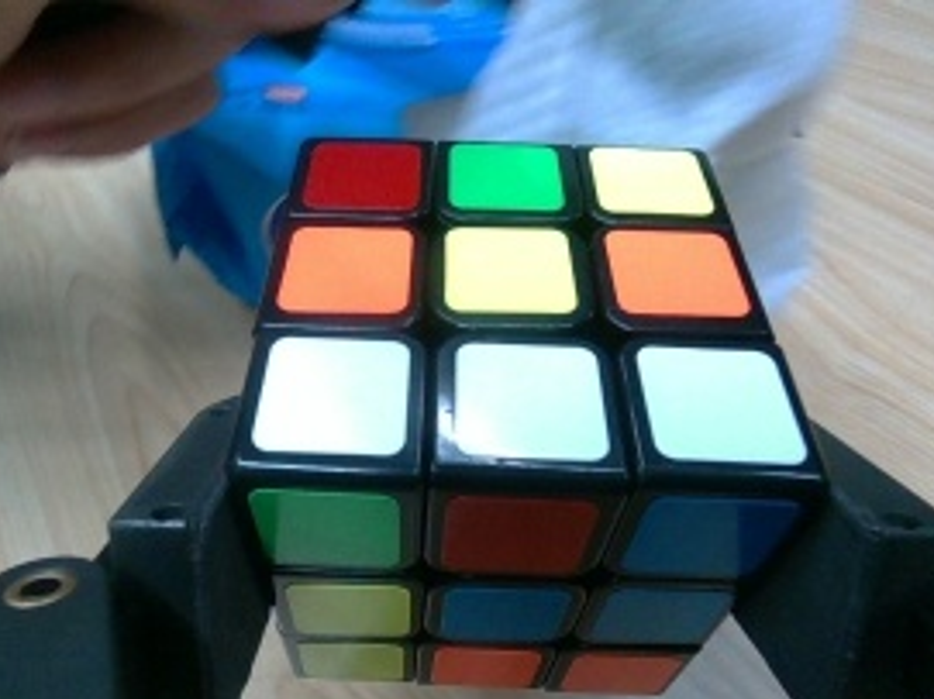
(1) Need depth of the scrambled puzzle cube from the camera. Reply in plain English.
Solution: Its depth is about 0.070 metres.
(2) Give me the width of the scrambled puzzle cube, please. Reply in plain English.
Solution: 0.055 metres or so.
